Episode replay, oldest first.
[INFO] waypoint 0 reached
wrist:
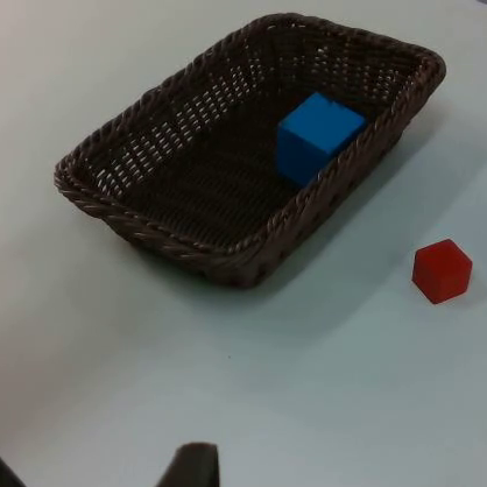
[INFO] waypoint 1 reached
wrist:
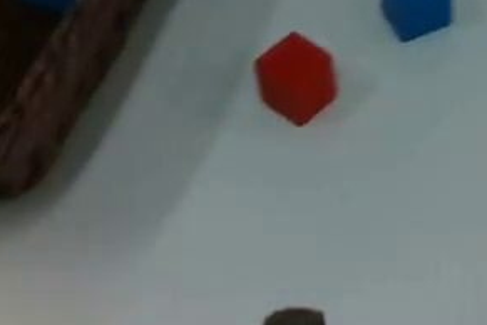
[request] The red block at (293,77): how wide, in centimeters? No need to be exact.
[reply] 4 cm.
